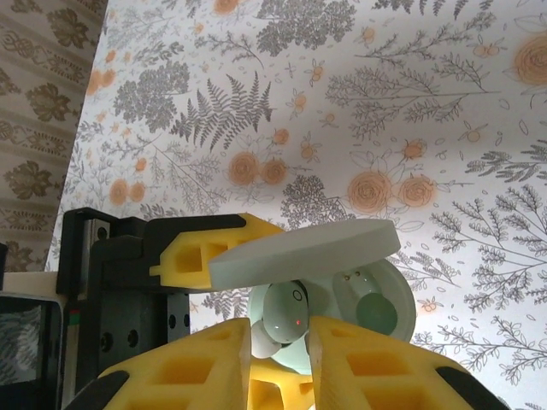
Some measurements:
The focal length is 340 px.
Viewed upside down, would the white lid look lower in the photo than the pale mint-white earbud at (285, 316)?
yes

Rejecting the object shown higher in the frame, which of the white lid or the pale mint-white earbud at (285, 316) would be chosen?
the pale mint-white earbud

